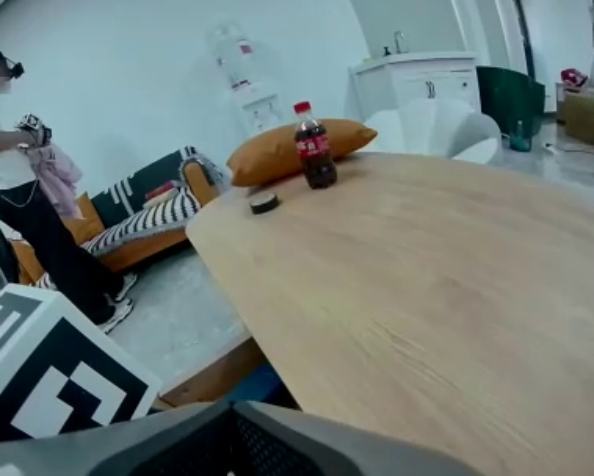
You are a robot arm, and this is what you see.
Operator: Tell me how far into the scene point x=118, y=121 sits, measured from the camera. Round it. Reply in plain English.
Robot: Its depth is about 1.4 m.
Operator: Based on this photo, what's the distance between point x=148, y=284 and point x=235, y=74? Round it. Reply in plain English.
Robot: Estimated: 1.5 m.
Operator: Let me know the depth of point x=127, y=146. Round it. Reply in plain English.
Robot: Approximately 1.5 m.
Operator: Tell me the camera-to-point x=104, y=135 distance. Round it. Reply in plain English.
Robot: Roughly 1.4 m.
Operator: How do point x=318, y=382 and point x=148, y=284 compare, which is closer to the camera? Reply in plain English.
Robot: Point x=318, y=382 is closer.
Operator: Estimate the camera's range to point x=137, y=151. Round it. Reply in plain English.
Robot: It's roughly 1.5 m from the lens.
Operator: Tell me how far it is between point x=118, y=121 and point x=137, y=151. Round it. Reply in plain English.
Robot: 0.3 m or so.
